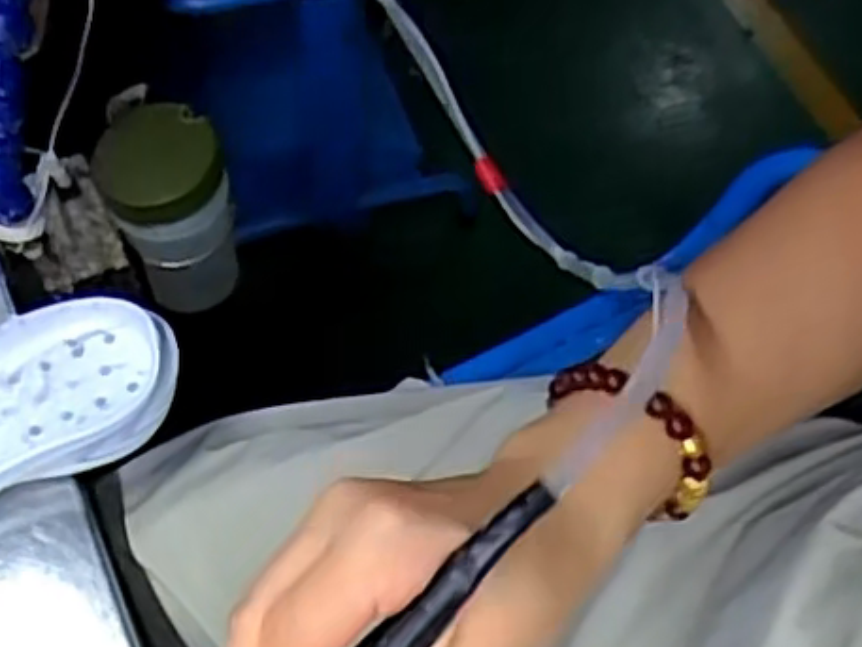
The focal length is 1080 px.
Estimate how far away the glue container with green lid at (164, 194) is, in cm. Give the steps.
Endpoints: (143, 100), (188, 314)
Real size ≈ 13.0 cm
Size in pixels = √((188 - 143)² + (314 - 100)²) = 219 px
Distance = focal length · real size / size in pixels = 1080 · 13.0 / 219 = 64.1 cm
